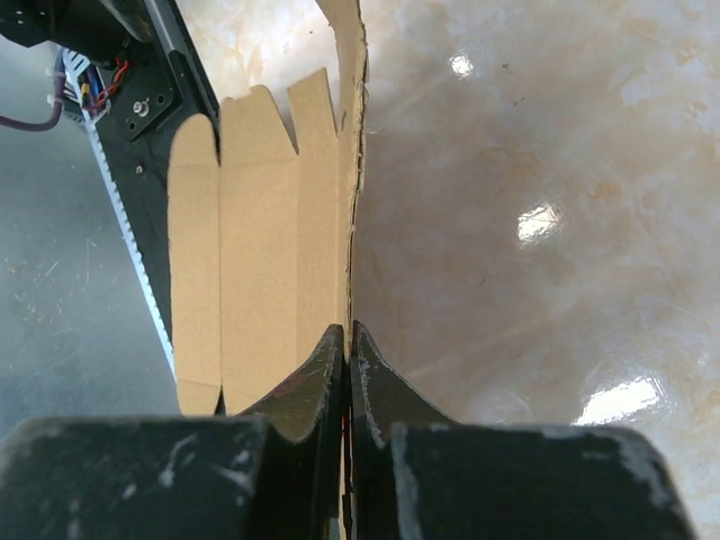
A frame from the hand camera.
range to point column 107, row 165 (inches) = 16
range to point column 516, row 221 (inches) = 10
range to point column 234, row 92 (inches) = 14
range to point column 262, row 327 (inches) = 12
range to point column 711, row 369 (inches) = 9
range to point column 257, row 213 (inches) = 12
